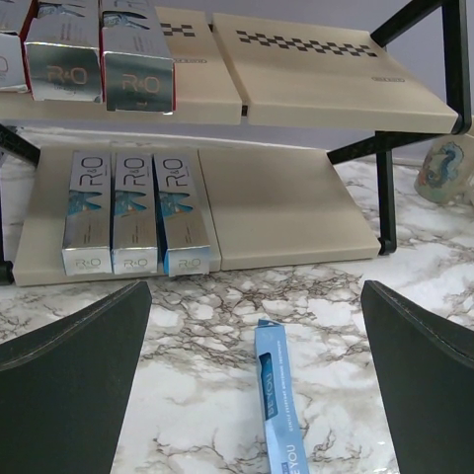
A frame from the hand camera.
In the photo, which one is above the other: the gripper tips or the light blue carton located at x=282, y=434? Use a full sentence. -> In the photo, the gripper tips are above the light blue carton located at x=282, y=434.
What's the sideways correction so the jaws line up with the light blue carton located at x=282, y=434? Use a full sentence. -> The lateral move that lines the hand up with the light blue carton is 0.018 m to the right.
